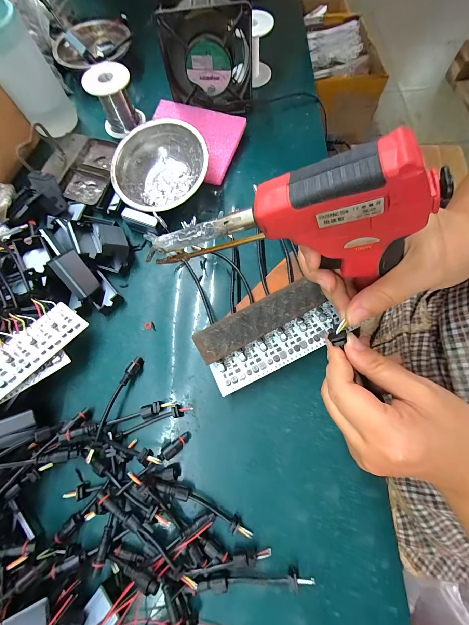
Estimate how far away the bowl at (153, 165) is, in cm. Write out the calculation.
Endpoints: (110, 166), (208, 165)
Physical size ≈ 13.0 cm
Apparent size = sqrt((208 - 110)^2 + (166 - 165)^2) = 98 px
Focal length ≈ 260 px
Distance = focal length * physical size / apparent size = 260 * 13.0 / 98 = 34.5 cm
